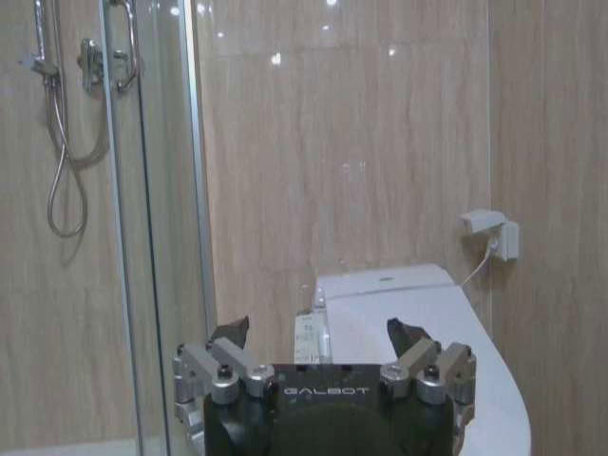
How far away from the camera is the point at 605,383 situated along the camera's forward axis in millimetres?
703

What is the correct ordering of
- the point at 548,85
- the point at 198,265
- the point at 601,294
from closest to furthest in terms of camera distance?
1. the point at 601,294
2. the point at 548,85
3. the point at 198,265

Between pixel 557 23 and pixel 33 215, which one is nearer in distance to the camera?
pixel 557 23

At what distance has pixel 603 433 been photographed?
28.26 inches

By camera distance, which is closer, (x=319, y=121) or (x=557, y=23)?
(x=557, y=23)

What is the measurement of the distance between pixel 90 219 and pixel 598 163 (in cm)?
144.9

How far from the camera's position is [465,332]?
675mm

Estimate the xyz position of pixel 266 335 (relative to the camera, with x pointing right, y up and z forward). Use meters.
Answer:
(-0.136, -0.271, 1.083)

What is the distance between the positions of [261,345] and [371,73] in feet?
2.655

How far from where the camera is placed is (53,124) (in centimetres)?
103.0

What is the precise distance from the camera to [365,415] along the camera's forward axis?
122 millimetres

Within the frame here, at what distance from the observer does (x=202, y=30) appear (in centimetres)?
105.7

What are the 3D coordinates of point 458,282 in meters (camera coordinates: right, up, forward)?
(0.547, -0.133, 1.087)

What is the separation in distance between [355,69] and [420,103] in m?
0.242

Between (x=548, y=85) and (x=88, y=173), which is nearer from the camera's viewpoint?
(x=548, y=85)

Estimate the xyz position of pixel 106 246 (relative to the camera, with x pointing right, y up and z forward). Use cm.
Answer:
(-67.8, -3.5, 105.1)

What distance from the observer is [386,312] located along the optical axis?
0.750 meters

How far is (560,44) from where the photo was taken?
0.767m

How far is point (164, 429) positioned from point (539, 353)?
1.057 m

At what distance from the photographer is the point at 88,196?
1.046 meters

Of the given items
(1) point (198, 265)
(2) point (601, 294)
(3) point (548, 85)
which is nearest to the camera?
(2) point (601, 294)

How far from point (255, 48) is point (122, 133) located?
1.816ft

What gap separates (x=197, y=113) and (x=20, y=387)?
919mm
